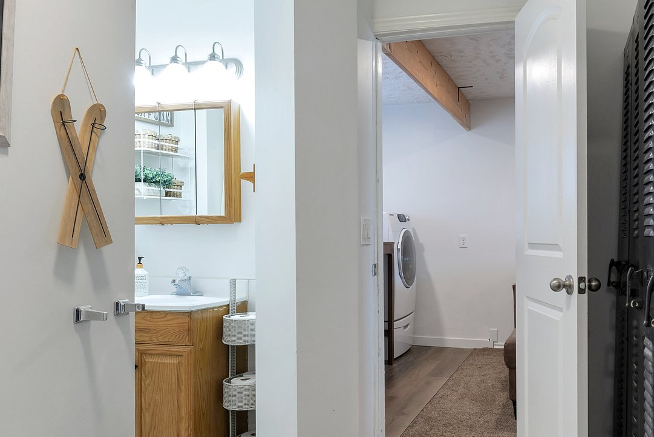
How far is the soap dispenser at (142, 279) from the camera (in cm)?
315.4
